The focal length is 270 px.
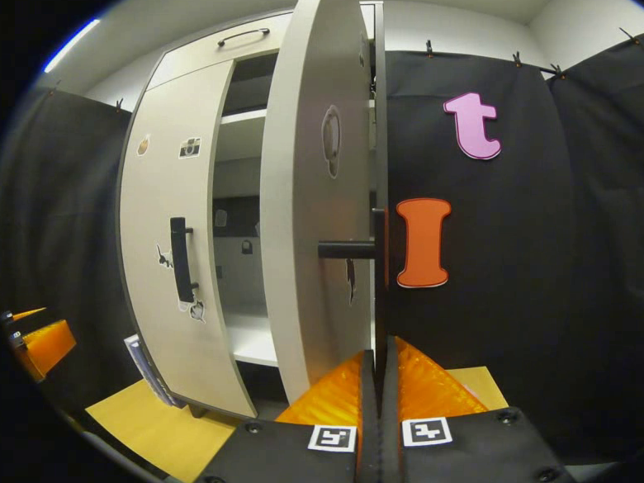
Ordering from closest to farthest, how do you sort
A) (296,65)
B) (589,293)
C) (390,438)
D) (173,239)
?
1. (390,438)
2. (296,65)
3. (173,239)
4. (589,293)

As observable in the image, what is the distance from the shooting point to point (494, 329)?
66.8 centimetres

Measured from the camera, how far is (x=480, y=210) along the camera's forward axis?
0.667 meters

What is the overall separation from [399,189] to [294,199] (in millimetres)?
659

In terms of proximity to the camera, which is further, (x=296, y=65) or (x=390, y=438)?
(x=296, y=65)

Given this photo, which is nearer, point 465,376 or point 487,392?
point 487,392

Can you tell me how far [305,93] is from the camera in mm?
127

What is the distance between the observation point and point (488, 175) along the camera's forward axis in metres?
0.654

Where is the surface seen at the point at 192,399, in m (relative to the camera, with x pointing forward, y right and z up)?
(0.395, -0.282, -0.351)

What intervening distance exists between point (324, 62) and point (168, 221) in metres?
0.306

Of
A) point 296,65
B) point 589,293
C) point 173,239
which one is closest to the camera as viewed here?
point 296,65

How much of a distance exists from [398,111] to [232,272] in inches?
28.81

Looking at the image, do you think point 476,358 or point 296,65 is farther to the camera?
point 476,358

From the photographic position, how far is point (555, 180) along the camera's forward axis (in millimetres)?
584

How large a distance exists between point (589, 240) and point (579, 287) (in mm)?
190

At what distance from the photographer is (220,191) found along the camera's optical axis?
0.689m

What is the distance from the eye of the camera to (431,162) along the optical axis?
0.696 meters

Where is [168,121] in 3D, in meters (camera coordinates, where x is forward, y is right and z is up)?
(0.326, -0.256, 0.206)

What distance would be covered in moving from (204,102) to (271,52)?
6.76 inches

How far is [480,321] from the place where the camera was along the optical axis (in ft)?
2.243

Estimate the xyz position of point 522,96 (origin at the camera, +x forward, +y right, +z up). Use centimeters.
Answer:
(59.0, 66.6, 59.3)

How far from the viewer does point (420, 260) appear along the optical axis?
0.728 metres

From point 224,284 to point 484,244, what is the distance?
2.530 ft
